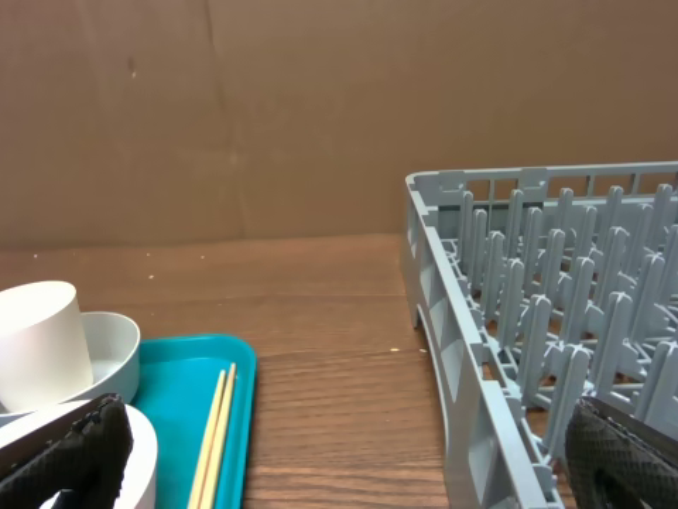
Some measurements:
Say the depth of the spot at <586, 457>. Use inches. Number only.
3.4
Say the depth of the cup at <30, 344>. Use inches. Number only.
11.9
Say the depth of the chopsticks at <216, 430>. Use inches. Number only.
12.6
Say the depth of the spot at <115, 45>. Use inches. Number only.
21.0
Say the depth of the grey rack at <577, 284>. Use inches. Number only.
13.6
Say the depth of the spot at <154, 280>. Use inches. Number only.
21.5
